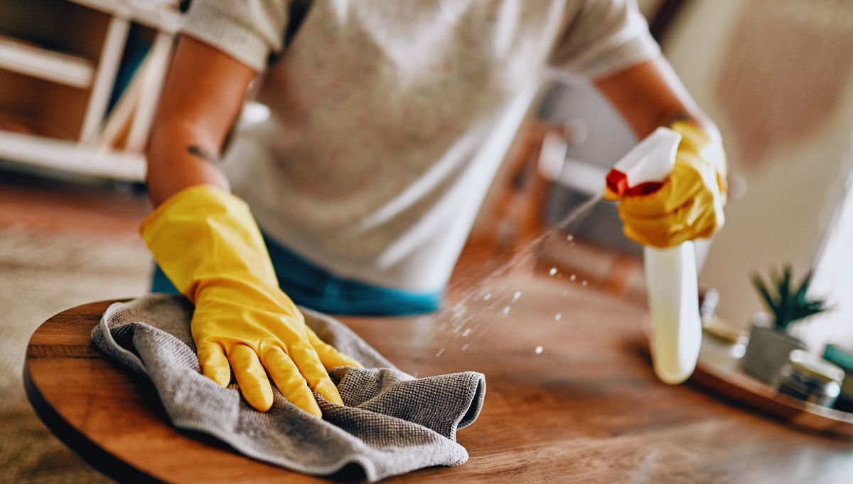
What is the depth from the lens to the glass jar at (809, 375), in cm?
107.0
